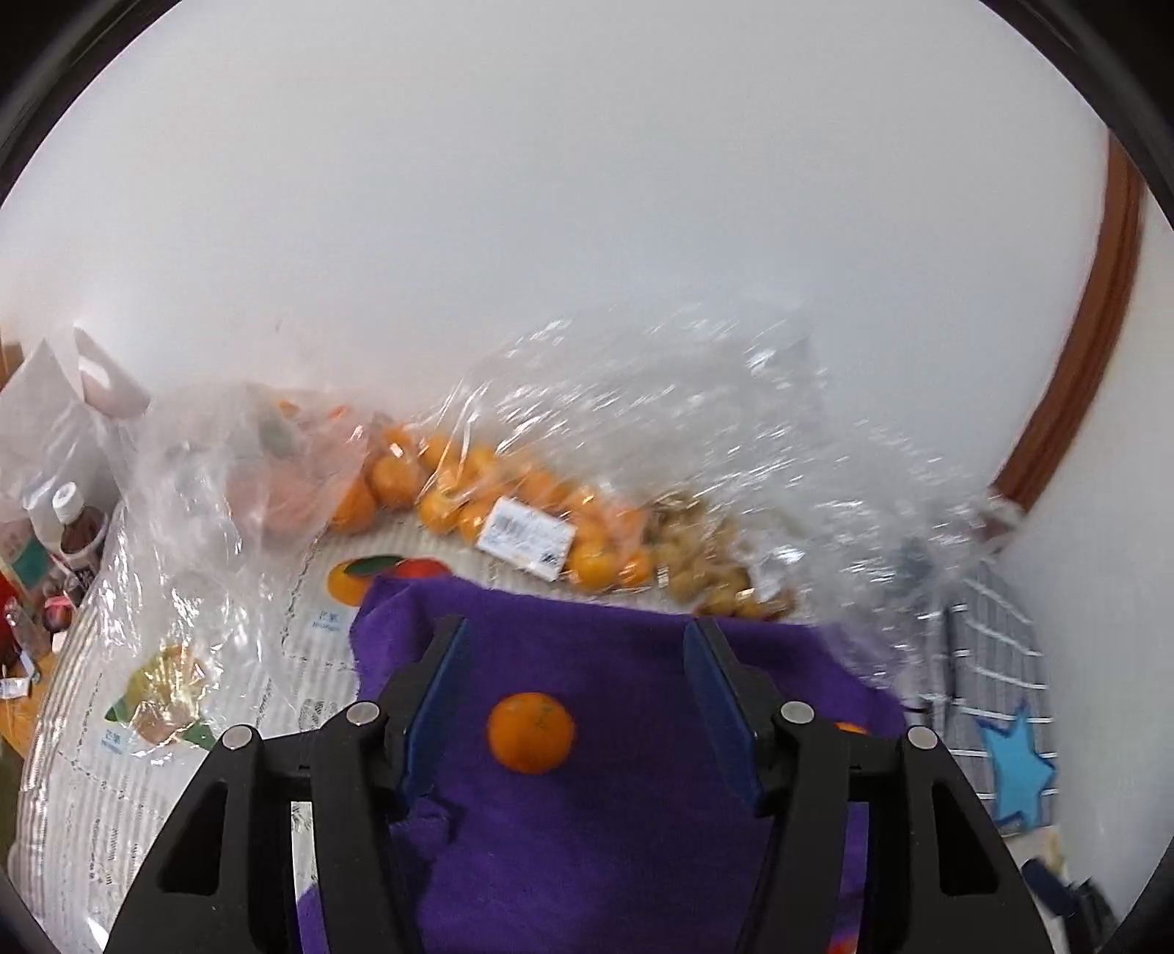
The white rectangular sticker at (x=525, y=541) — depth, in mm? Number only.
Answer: 293
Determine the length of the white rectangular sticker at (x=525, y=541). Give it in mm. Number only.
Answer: 61
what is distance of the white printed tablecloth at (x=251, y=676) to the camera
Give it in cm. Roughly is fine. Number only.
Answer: 19
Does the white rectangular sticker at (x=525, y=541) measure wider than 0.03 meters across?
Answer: yes
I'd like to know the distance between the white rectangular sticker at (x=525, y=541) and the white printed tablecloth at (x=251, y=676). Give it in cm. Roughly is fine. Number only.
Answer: 19
